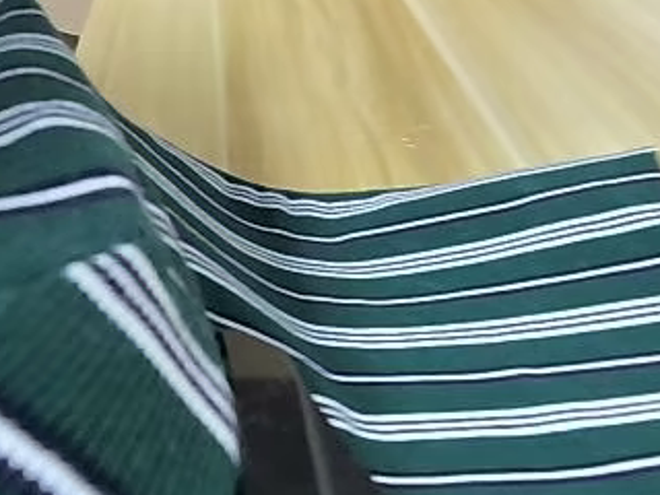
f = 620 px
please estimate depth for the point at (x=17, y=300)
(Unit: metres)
Roughly 0.062 m from the viewpoint.
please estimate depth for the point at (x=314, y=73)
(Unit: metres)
Roughly 0.378 m from the viewpoint.
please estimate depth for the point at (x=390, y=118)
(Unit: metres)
Roughly 0.341 m from the viewpoint.
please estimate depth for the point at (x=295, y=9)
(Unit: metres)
Roughly 0.451 m from the viewpoint.
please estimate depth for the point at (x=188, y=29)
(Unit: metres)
Roughly 0.414 m from the viewpoint.
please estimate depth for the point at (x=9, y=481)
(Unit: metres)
Roughly 0.055 m from the viewpoint.
